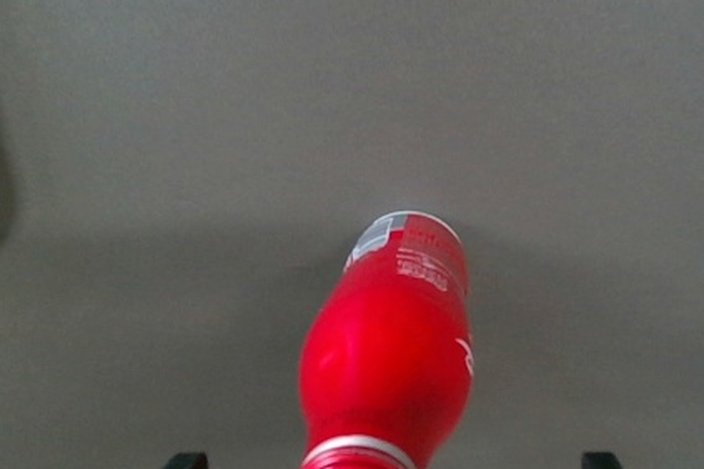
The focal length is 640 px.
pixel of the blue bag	Not in frame.
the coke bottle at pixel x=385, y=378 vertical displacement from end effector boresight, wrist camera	Up by 0.024 meters.
